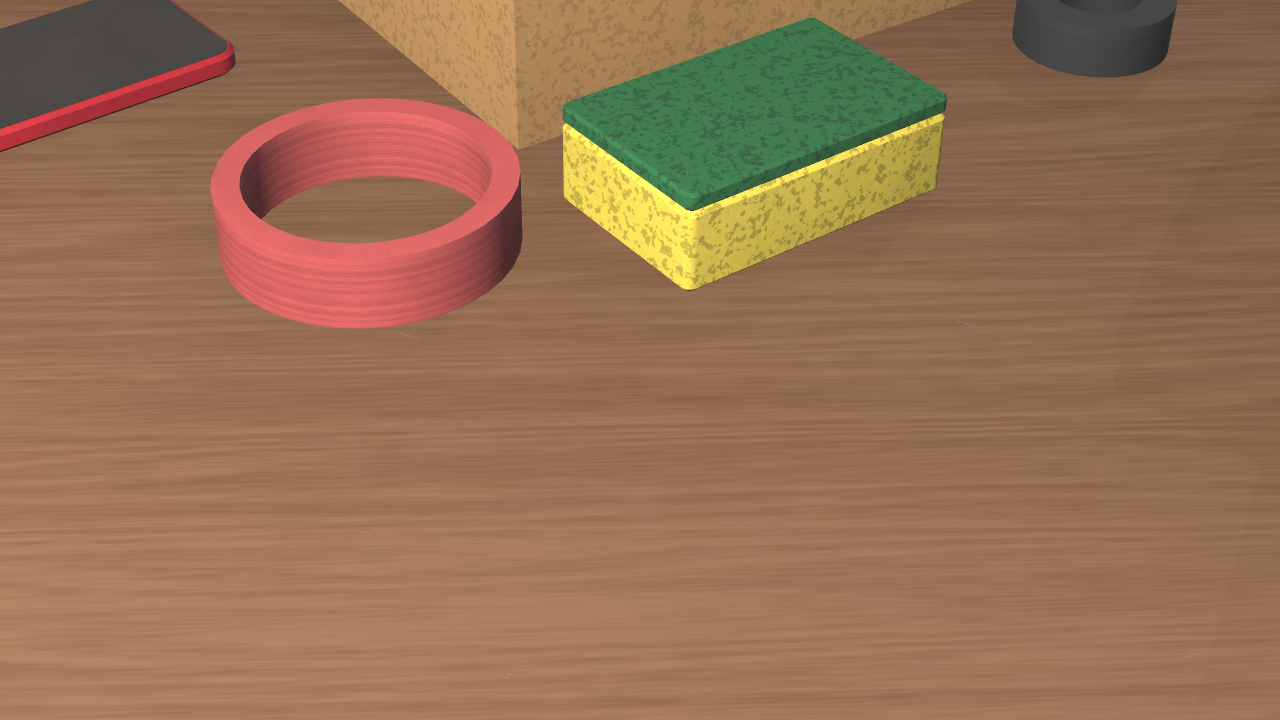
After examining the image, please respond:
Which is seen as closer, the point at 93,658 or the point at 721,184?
the point at 93,658

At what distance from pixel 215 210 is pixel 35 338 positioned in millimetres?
63

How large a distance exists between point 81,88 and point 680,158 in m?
0.22

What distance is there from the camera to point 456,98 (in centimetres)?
68.7

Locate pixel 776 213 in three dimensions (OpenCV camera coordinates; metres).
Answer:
(0.041, -0.044, 0.597)

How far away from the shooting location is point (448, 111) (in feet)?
2.07

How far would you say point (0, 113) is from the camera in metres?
0.66

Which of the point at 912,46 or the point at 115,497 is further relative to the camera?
the point at 912,46

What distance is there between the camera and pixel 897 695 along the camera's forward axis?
46.3 centimetres

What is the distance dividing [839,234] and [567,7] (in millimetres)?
115

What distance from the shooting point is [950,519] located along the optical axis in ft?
1.68

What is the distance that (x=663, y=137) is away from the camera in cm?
59.8

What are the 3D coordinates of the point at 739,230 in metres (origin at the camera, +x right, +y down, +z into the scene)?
(0.030, -0.039, 0.591)

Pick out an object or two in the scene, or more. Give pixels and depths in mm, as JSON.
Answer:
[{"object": "sponge", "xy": [751, 150], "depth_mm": 592}]

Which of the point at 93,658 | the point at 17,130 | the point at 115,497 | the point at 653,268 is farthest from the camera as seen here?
the point at 17,130

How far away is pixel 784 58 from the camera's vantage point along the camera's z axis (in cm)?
63.8

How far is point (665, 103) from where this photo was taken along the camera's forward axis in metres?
0.61

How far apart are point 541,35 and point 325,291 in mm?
125
